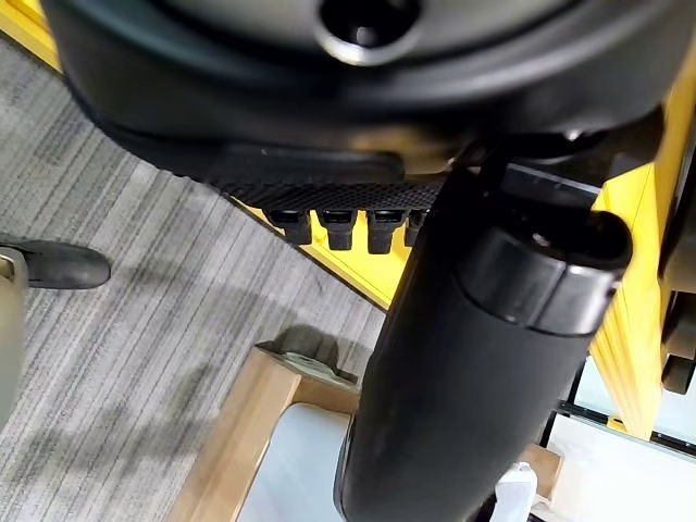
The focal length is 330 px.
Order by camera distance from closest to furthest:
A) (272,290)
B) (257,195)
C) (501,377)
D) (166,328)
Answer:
(501,377), (257,195), (166,328), (272,290)

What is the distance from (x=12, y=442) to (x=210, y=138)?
0.70 metres

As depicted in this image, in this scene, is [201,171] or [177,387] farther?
[177,387]

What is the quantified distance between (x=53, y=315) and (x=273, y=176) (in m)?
0.62

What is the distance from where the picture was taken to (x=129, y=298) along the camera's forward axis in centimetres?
54.8

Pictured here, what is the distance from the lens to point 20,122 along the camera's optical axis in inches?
16.89

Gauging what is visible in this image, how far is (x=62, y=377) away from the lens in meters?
0.51

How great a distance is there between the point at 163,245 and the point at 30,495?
1.425 ft

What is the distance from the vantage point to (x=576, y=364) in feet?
0.24

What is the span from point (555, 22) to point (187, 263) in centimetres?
65.5

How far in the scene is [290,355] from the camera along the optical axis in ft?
2.41

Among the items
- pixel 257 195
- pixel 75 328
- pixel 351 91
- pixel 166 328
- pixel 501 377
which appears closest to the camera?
pixel 351 91

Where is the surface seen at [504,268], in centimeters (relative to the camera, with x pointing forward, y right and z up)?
(6.1, 2.5, 0.1)

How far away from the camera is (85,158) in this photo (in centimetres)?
48.2

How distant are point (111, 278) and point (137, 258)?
4.8cm

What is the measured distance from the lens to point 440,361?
0.242 ft

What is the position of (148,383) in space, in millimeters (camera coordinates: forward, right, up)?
(586, -383, -195)

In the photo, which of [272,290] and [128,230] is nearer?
[128,230]

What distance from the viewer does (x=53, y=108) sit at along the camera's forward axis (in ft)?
1.47

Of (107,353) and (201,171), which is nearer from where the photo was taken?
(201,171)

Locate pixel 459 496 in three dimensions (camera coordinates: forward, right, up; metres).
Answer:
(0.095, 0.027, -0.064)

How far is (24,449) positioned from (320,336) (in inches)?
21.22

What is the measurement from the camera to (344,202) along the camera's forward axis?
0.10m
